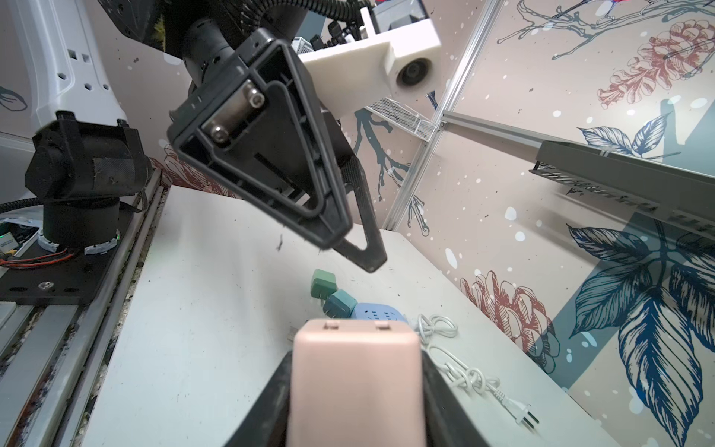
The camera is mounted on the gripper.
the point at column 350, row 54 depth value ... 14 cm
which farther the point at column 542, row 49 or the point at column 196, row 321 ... The point at column 542, row 49
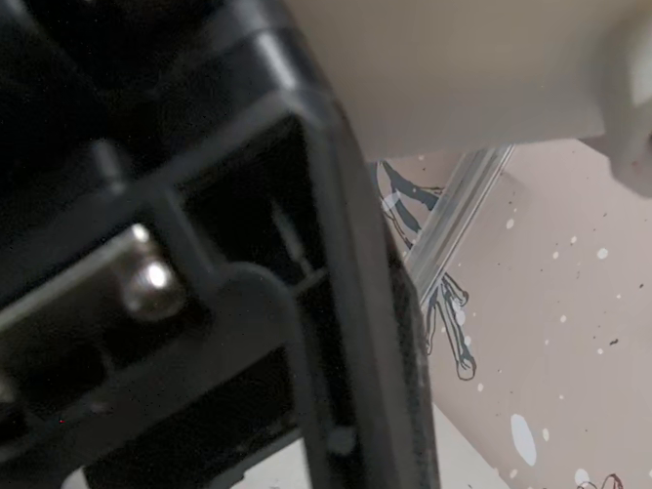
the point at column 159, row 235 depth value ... 7 cm
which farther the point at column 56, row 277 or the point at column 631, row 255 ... The point at column 631, row 255
